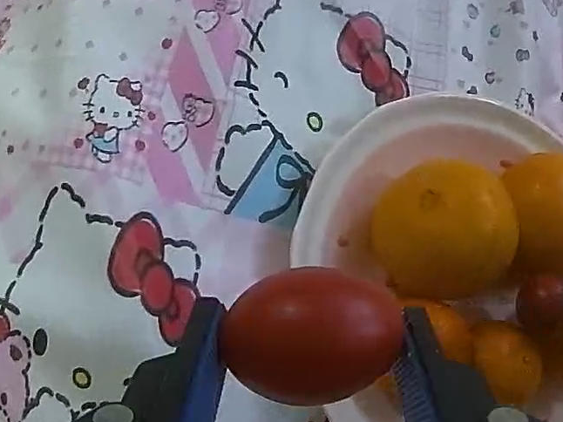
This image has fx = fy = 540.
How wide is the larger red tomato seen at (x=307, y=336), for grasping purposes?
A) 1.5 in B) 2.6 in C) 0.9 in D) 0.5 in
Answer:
A)
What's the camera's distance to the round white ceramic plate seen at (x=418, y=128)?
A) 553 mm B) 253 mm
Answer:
B)
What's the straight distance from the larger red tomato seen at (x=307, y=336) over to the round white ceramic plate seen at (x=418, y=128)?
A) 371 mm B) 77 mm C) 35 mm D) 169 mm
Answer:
D)
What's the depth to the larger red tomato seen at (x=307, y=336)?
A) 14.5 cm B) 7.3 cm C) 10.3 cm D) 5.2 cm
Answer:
C)
